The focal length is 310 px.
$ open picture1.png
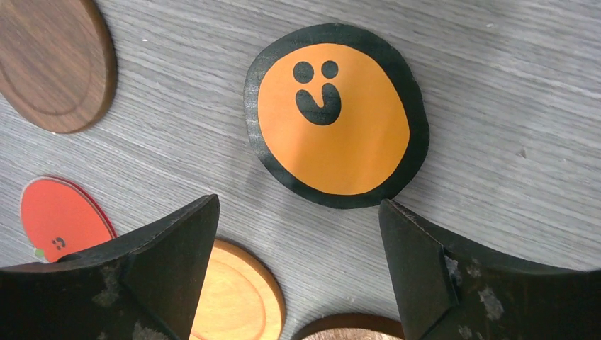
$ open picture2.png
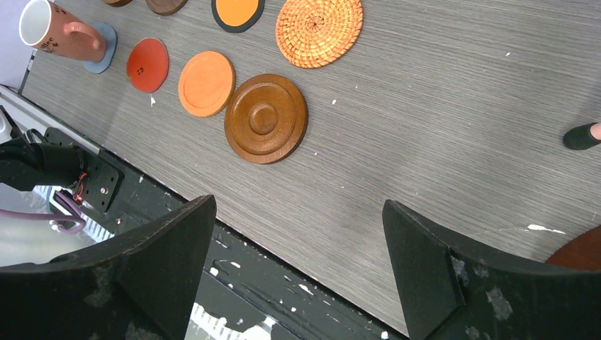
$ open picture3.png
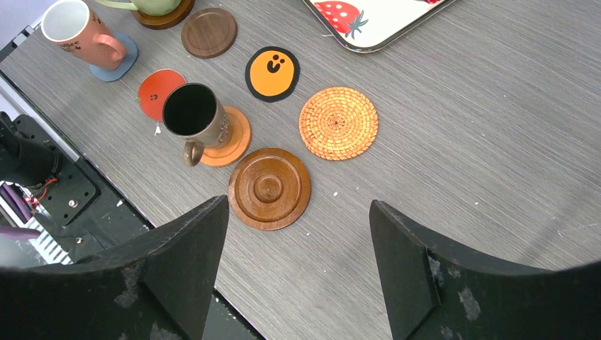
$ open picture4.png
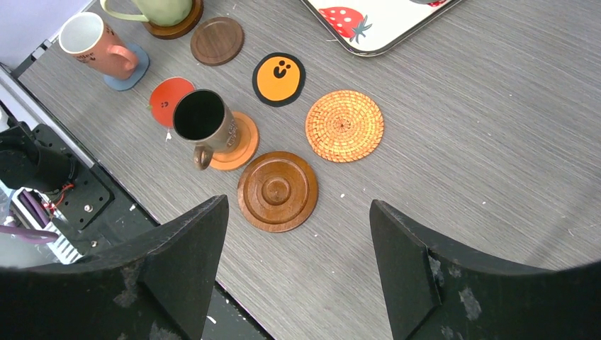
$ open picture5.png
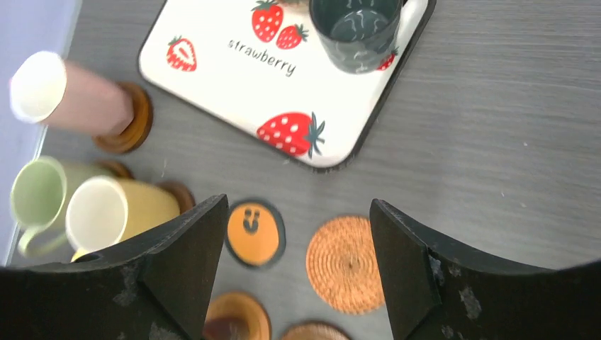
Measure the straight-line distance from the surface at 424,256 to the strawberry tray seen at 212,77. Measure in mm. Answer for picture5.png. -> It comes to 405 mm.
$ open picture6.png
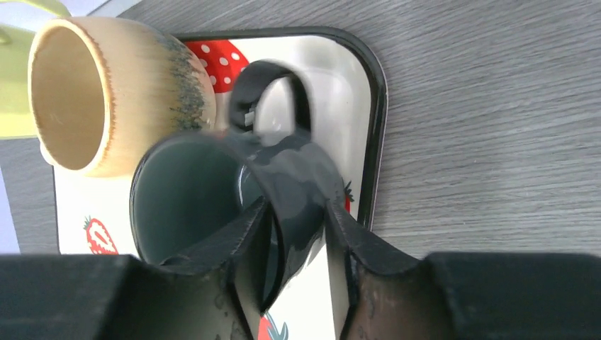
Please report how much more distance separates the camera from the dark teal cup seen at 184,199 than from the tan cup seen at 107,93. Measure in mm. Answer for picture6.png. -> Looks like 25 mm.
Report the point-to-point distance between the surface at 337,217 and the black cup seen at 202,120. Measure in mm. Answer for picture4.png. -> It comes to 216 mm.
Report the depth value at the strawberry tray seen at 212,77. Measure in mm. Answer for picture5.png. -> 424 mm or so.
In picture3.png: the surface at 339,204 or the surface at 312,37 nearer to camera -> The surface at 339,204, it seems.
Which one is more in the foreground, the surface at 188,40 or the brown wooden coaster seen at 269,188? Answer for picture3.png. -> The brown wooden coaster seen at 269,188 is closer to the camera.
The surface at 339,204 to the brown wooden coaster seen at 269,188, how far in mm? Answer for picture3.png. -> I get 94 mm.
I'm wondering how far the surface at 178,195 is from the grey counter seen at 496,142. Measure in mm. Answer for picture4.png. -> Just about 435 mm.
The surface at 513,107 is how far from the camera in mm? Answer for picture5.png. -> Roughly 327 mm.
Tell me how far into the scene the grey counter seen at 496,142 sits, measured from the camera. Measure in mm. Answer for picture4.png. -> I'd say 391 mm.
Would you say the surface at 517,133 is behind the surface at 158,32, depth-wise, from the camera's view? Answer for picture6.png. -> No.
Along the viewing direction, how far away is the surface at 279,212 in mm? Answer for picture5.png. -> Maybe 379 mm.
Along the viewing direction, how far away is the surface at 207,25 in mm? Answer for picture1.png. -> The depth is 148 mm.
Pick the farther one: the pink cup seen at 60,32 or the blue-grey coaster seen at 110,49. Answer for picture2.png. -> The blue-grey coaster, by depth.
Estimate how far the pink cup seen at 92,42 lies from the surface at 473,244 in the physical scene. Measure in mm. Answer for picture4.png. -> Best guess: 574 mm.
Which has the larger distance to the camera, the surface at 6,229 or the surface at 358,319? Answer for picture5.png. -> The surface at 6,229 is the more distant one.
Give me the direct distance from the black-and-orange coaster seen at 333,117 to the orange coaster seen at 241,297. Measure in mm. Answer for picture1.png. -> That's roughly 123 mm.
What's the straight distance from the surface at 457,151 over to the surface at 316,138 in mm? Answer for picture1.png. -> Approximately 64 mm.
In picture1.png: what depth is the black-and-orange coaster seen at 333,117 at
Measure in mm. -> 143 mm, roughly.
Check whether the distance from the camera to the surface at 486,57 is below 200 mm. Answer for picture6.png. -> Yes.
